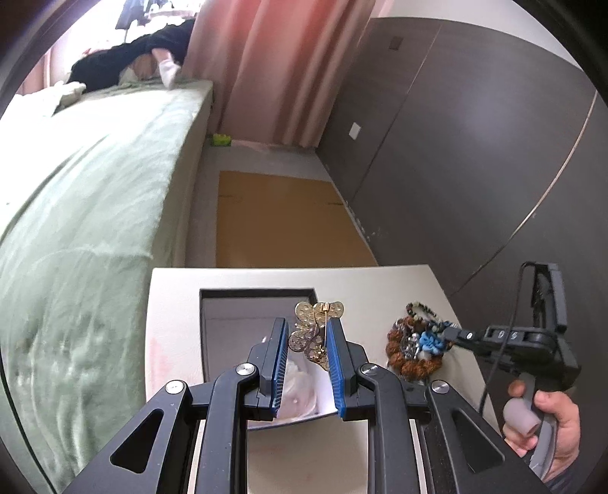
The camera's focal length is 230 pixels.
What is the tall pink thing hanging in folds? It is a curtain.
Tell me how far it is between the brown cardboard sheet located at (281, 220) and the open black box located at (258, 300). roughly 0.854 m
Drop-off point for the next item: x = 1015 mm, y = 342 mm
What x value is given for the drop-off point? 1015 mm
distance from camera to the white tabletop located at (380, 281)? roughly 0.333 m
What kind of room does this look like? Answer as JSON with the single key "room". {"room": "bedroom"}
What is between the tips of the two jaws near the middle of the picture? It is a gold-coloured, butterfly-shaped ornament.
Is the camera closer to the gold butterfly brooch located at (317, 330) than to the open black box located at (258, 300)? yes
